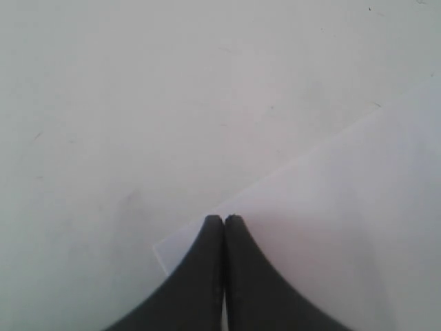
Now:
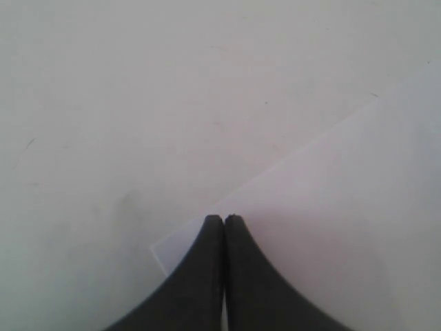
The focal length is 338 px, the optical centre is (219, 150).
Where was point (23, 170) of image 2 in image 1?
[29, 165]
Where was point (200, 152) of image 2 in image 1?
[204, 154]
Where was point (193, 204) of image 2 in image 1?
[196, 205]
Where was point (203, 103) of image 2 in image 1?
[209, 106]
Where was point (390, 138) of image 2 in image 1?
[391, 148]
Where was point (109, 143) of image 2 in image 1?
[115, 142]
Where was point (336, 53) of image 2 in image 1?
[341, 61]
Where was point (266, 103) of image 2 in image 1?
[270, 108]
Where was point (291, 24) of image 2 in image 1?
[297, 31]
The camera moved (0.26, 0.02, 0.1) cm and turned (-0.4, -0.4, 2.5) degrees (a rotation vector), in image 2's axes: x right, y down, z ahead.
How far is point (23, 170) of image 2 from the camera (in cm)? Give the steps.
Same point in image 1: (29, 165)
Lens distortion: small
Without the rotation = (29, 165) rotated by (0.4, 0.4, -2.5) degrees = (33, 171)
Parallax in x = 33 − 23 = 10 px
Pixels from centre = 33 − 219 = -186 px
Depth = (focal length × move right − pixels from centre × move ahead) / parallax = (338 × 0.26 − (-186) × 0.1) / 10 = (87.88 − (-18.6)) / 10 = 106.48 / 10 = 10.6 cm
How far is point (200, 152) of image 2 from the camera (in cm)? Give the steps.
Same point in image 1: (204, 154)
Lens distortion: small
Without the rotation = (204, 154) rotated by (0.4, 0.4, -2.5) degrees = (207, 152)
Parallax in x = 207 − 200 = 7 px, too small to triangulate
Depth ≈ 14.5 cm
